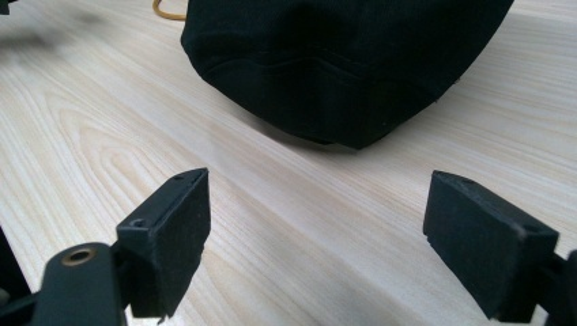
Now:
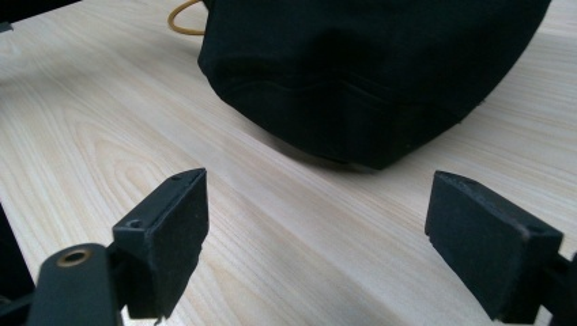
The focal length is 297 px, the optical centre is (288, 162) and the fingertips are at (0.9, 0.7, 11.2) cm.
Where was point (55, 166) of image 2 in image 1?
[39, 153]
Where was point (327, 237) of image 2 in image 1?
[311, 217]
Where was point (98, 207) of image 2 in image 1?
[84, 193]
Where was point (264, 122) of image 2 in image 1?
[243, 101]
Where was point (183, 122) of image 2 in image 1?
[168, 108]
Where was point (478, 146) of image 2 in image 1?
[457, 126]
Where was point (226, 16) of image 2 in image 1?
out of view
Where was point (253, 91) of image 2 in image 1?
[232, 70]
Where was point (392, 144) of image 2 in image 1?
[371, 123]
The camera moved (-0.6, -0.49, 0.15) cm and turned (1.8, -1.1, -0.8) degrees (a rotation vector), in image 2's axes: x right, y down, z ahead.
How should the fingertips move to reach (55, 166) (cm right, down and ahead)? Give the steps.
Same point in image 1: (39, 153)
Lens distortion: small
With the camera's turn undone = (39, 153) rotated by (-1.8, 1.1, 0.8) degrees = (49, 159)
Parallax in y = 159 − 166 = -7 px, too small to triangulate
Estimated depth ≈ 22.0 cm
Right of the camera ≈ -17.5 cm
Down from the camera ≈ 0.3 cm
From the fingertips = (right, down, depth) − fingertips = (-17.5, 0.3, 22.0) − (0.9, 0.7, 11.2) = (-18.4, -0.4, 10.8) cm
Between the fingers? no
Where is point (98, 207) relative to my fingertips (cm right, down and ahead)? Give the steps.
Same point in image 1: (84, 193)
Lens distortion: small
With the camera's turn undone = (84, 193) rotated by (-1.8, 1.1, 0.8) degrees = (91, 199)
Parallax in y = 199 − 207 = -8 px, too small to triangulate
Estimated depth ≈ 18.6 cm
Right of the camera = (x − centre x) × depth ÷ focal length = (98 − 288) × 18.6 ÷ 297 = -11.9 cm
Down from the camera = (y − centre y) × depth ÷ focal length = (207 − 162) × 18.6 ÷ 297 = 2.8 cm
From the fingertips = (right, down, depth) − fingertips = (-11.9, 2.8, 18.6) − (0.9, 0.7, 11.2) = (-12.8, 2.1, 7.4) cm
Between the fingers? no
